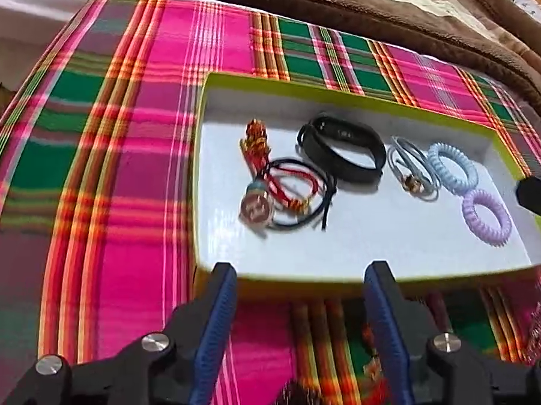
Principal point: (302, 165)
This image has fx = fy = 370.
Please provide the camera-relative position of the black wristband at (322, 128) as an (x, y, z) triple in mm, using the convention x right, y up, z forward.
(18, 36, 275)

